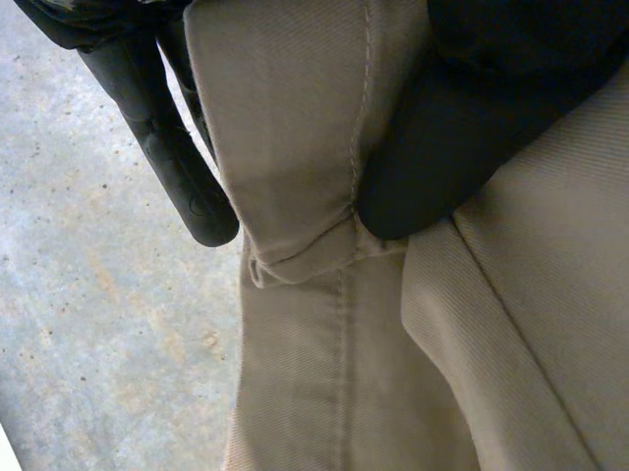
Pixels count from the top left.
Say whether the point at (113, 409) is located less than 100 cm from the camera that shot this. yep
Distance between the point at (18, 62) and the point at (113, 409) please
Tell me briefly. Roughly 66.3 cm.
Depth reading at the point at (188, 387)? Tell me briefly. Its depth is about 61.4 cm.
So how far away from us is the point at (106, 132) in this picture? Tell me briefly. 70.3 cm.
Now determine: the point at (90, 333) or the point at (18, 62), which is farther from the camera? Tell me briefly. I think the point at (18, 62).
Looking at this photo, what's the depth of the point at (124, 218)? Tell me briefly. Close to 67.0 cm.
How far off is the point at (96, 227) from whoever took this picture? Tell me briefly. I'd estimate 66.4 cm.
